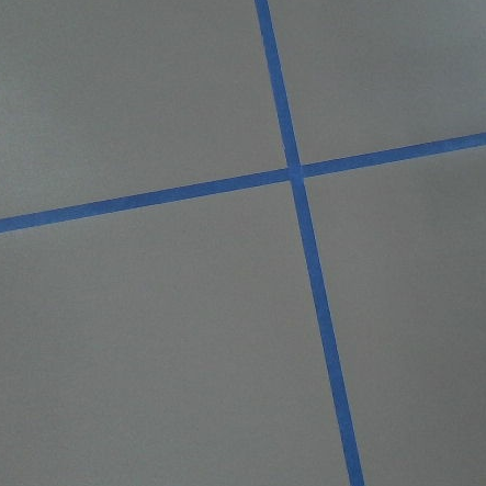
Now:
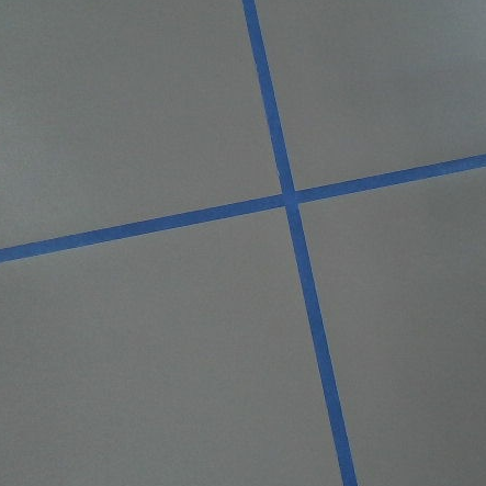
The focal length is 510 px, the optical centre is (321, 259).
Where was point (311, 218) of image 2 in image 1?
[316, 193]
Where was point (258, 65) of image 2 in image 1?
[264, 38]
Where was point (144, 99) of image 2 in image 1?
[149, 70]
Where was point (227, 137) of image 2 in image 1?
[233, 110]
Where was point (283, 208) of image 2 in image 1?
[288, 183]
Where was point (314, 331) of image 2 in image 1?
[318, 306]
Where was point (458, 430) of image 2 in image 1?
[461, 407]
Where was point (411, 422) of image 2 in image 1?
[415, 399]
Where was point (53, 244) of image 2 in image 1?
[55, 214]
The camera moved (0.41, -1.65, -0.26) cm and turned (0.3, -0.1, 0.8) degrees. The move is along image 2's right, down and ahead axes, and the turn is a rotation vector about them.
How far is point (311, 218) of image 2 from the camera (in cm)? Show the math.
In image 1: (316, 193)
Lens distortion: small
Without the rotation = (316, 193) rotated by (-0.3, 0.1, -0.8) degrees = (316, 196)
Parallax in y = 196 - 218 = -22 px
Pixels from centre = 196 - 259 = -63 px
Depth = (focal length * move down - pixels from centre * move ahead) / parallax = (510 * (-1.65) - (-63) * (-0.26)) / (-22) = (-841.5 - 16.38) / (-22) = -857.88 / (-22) = 39.0 cm
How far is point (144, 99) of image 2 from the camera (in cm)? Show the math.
In image 1: (149, 70)
Lens distortion: small
Without the rotation = (149, 70) rotated by (-0.3, 0.1, -0.8) degrees = (148, 76)
Parallax in y = 76 - 99 = -23 px
Pixels from centre = 76 - 259 = -183 px
Depth = (focal length * move down - pixels from centre * move ahead) / parallax = (510 * (-1.65) - (-183) * (-0.26)) / (-23) = (-841.5 - 47.58) / (-23) = -889.08 / (-23) = 38.7 cm
